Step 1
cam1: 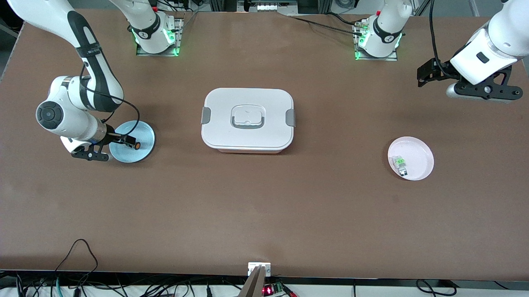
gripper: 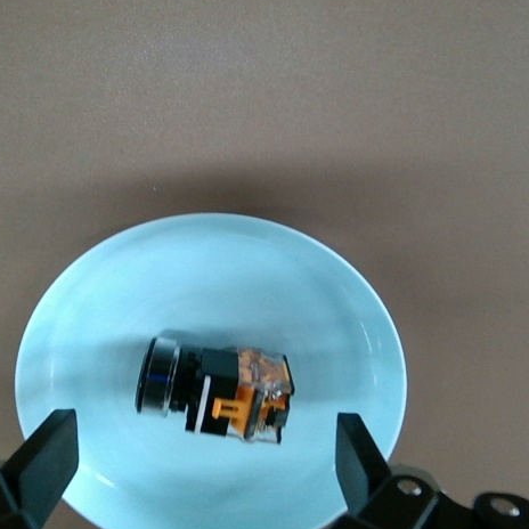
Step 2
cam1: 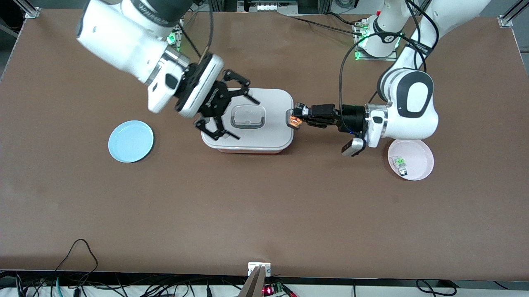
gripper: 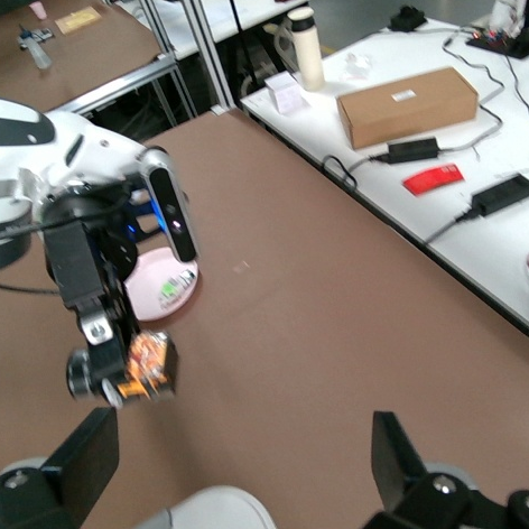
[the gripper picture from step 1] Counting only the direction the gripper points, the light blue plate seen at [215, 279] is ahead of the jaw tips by 0.049 metres.
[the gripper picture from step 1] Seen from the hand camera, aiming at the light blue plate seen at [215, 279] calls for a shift up.
